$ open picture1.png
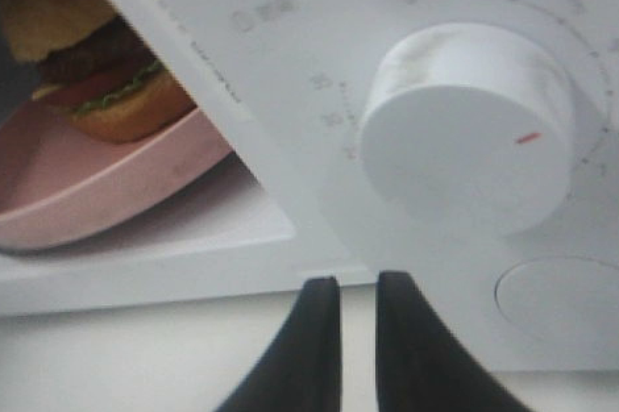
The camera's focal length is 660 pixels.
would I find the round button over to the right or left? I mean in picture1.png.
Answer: right
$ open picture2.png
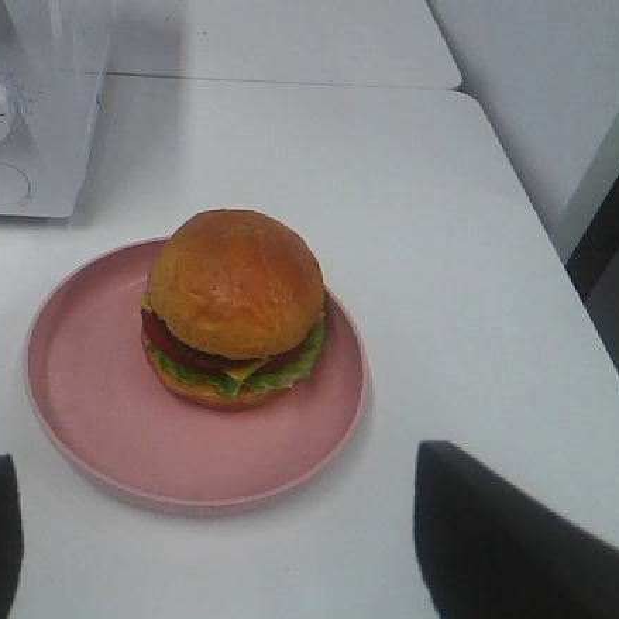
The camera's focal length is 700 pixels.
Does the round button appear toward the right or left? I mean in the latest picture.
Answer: left
